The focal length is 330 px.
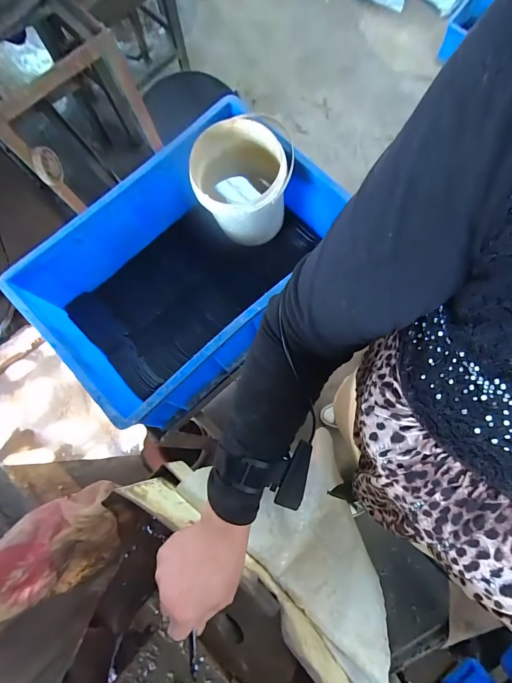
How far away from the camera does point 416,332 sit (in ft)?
0.685

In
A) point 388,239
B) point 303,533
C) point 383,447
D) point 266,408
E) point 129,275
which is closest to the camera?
point 388,239

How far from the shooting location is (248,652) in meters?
0.408

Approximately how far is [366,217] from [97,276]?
63.0 cm

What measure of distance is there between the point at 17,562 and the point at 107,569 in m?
0.127

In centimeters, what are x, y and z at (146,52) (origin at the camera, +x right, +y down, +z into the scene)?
(-49.1, -133.2, 181.3)

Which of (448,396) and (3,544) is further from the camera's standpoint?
(3,544)

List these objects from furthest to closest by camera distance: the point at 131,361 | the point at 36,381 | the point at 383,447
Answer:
the point at 36,381 → the point at 131,361 → the point at 383,447

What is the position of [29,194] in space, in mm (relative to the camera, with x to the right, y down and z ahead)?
(-627, -396, 1075)

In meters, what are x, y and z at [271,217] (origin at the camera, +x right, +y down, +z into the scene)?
(0.034, -0.211, 0.618)

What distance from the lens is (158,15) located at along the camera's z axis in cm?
151.4

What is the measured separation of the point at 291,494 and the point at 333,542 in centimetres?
24.6

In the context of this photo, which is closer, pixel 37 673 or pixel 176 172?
pixel 37 673

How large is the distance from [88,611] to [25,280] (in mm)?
517

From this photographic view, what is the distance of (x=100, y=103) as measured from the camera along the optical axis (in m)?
1.575

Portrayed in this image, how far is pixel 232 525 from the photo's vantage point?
307 mm

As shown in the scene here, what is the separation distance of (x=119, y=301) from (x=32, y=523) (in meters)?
0.424

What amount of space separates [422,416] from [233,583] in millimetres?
260

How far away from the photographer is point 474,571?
168mm

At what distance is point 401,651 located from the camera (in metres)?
0.777

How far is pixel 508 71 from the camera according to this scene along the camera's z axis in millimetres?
122

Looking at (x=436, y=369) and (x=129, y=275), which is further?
(x=129, y=275)

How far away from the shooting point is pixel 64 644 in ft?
1.228
